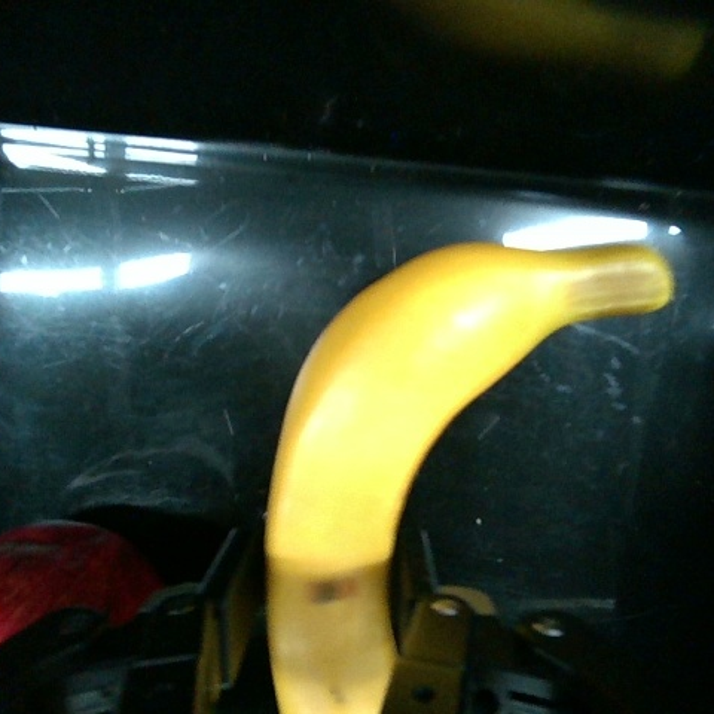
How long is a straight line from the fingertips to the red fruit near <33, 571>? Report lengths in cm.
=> About 7 centimeters from the red fruit near <33, 571>.
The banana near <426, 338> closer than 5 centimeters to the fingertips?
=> no
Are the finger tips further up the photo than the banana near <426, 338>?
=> No.
